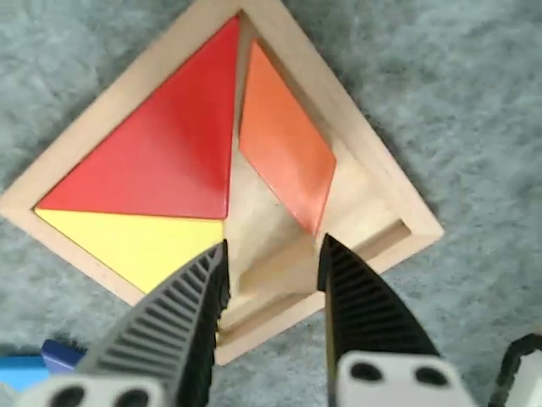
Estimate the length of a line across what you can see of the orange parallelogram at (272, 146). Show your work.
Physical span ≈ 2.4 cm
Opposite edges: (249, 162), (310, 120)
Span in pixels = √((310 − 249)² + (162 − 120)²) = 74 px
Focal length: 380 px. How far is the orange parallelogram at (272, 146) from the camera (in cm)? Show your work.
Distance = focal length × physical span / span in pixels = 380 × 2.4 / 74 = 12.3 cm
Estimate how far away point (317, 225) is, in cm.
14.2
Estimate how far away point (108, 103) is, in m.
0.11
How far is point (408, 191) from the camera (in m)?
0.13
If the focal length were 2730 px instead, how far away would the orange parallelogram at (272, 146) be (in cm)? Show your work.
Distance = focal length × physical span / span in pixels = 2730 × 2.4 / 74 = 88.5 cm
